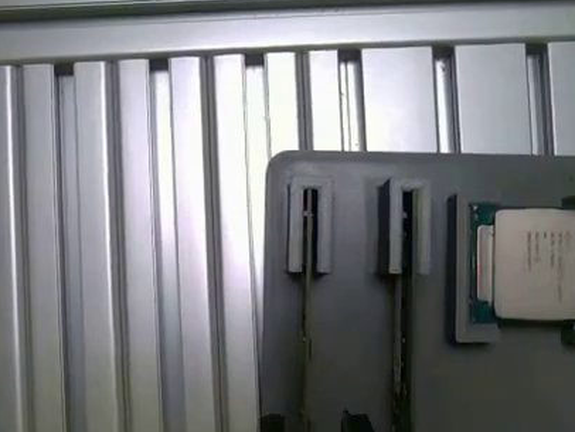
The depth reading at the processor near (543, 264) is 212 millimetres.
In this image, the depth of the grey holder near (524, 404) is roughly 219 millimetres.
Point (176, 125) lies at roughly 237 millimetres from the camera.
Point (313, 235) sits 207 millimetres from the camera.
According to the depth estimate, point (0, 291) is 225 millimetres from the camera.
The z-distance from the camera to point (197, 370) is 223 millimetres.
